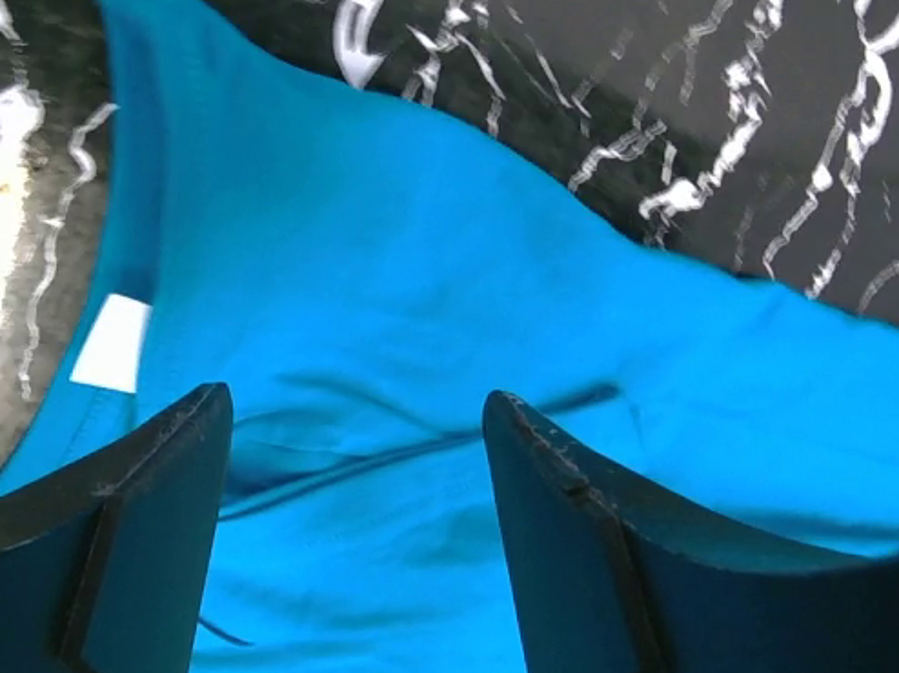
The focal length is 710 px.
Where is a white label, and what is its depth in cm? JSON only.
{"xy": [115, 341], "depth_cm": 19.0}
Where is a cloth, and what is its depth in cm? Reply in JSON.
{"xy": [381, 291], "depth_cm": 20.7}
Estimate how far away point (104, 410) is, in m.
0.196
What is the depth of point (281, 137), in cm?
18.5
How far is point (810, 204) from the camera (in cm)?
24.2
